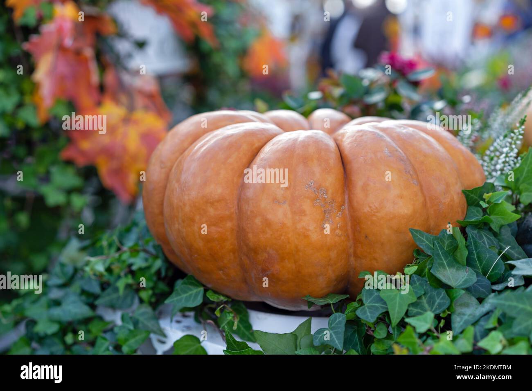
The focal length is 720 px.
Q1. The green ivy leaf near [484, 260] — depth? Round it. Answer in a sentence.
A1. From the viewpoint of this photo, the green ivy leaf near [484, 260] is 65 cm away.

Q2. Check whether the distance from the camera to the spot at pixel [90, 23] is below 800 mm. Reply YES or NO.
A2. NO

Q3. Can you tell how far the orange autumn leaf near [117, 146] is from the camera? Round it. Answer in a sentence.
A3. The depth of the orange autumn leaf near [117, 146] is 109 cm.

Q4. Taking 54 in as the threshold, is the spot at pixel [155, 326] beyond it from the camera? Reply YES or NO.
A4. NO

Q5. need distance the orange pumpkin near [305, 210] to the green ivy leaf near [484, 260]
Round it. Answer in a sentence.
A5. As the crow flies, the orange pumpkin near [305, 210] to the green ivy leaf near [484, 260] is 17 cm.

